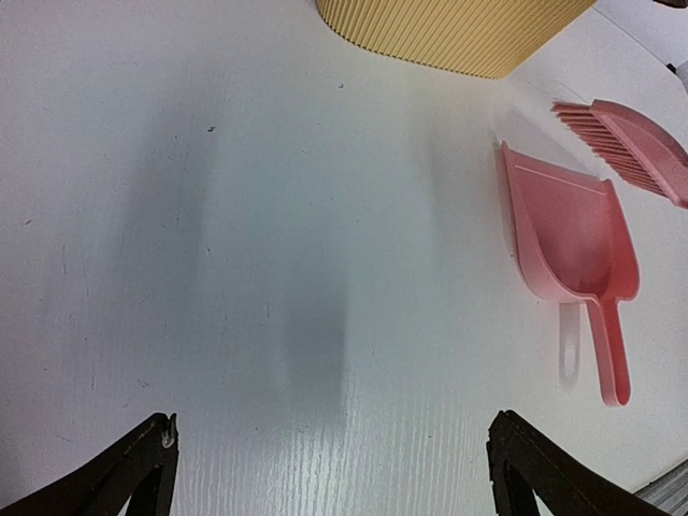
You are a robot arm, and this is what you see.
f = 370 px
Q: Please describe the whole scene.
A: A pale, scuffed tabletop holds a pink dustpan and a matching pink brush on the right side. Part of a yellowish ribbed object shows at the top edge. Two dark gripper fingers reach in from the bottom corners.
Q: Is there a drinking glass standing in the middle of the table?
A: No, there is no drinking glass in the middle of the table.
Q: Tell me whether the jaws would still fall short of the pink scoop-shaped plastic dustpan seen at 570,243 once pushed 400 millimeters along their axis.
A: no
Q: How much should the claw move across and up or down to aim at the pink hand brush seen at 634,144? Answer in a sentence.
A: In its own frame, the gripper should go toward the pink hand brush seen at 634,144 by 199 millimeters right and 75 millimeters up.
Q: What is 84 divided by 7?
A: 84 divided by 7 is 12.
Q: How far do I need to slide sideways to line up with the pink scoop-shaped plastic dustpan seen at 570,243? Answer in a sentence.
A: The off-center distance of the pink scoop-shaped plastic dustpan seen at 570,243 from the gripper centerline is 195 millimeters right.
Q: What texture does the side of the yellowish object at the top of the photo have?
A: Its side is covered in narrow parallel ridges.
